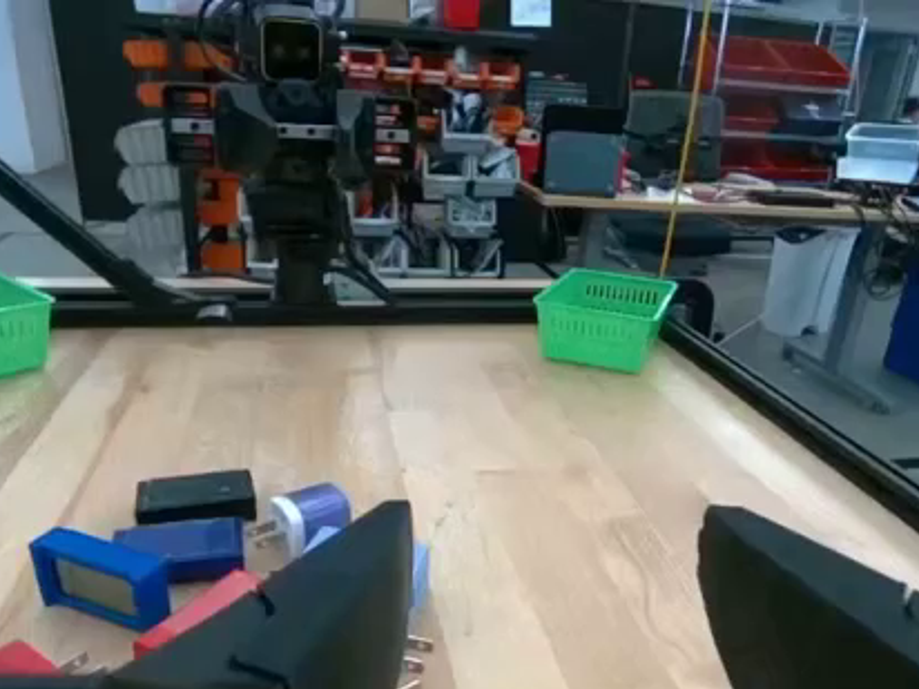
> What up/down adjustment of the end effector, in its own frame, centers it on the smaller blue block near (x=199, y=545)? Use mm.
down: 132 millimetres
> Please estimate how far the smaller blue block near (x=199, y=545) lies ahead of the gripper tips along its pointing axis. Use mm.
210 millimetres
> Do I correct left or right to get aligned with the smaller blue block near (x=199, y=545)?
left
